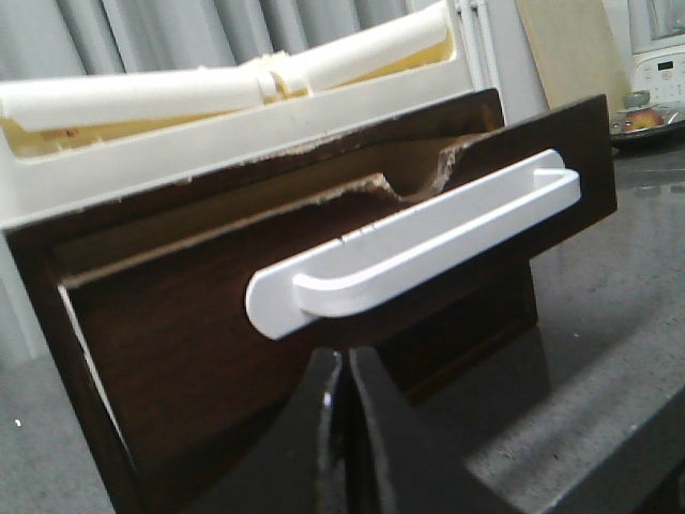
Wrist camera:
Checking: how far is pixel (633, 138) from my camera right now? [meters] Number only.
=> 1.001
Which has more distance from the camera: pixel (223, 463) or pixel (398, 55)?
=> pixel (398, 55)
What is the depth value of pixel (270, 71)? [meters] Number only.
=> 0.323
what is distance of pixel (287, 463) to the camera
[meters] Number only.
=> 0.071
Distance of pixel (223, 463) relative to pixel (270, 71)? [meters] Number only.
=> 0.232
